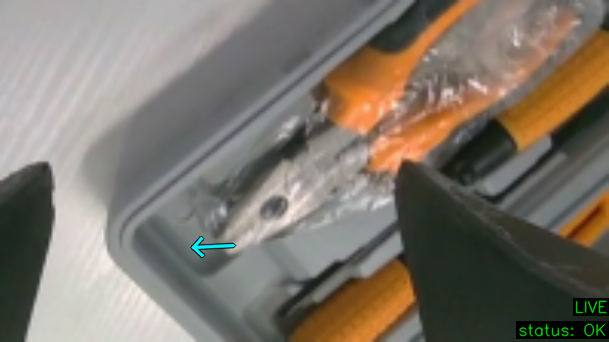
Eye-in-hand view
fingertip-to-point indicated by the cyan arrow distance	8 centimeters
